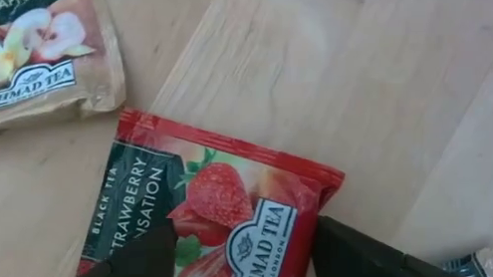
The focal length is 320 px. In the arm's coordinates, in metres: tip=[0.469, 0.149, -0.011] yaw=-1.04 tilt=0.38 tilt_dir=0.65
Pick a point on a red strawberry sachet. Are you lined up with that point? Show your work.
Red strawberry sachet: pixel (218, 237)
Where the gripper would land: (240, 225)
Offset right in the picture ≈ -0.007 m
Offset up in the picture ≈ 0.000 m
Picture right, in the arm's axes = (cos(yaw), sin(yaw)) = (cos(-1.04), sin(-1.04)) = (0.506, -0.862)
Picture up, in the arm's axes = (-sin(yaw), cos(yaw)) = (0.862, 0.506)
Move = offset right × picture right + offset up × picture up = -0.007 × (0.506, -0.862) + 0.000 × (0.862, 0.506) = (-0.004, 0.006) m
Target = tip + move = (0.469, 0.149) + (-0.004, 0.006) = (0.465, 0.155) m
Length of the move = √((-0.004)² + 0.006²) = 0.007 m
Lined up (within 0.02 m)? 0.007 < 0.02, so yes
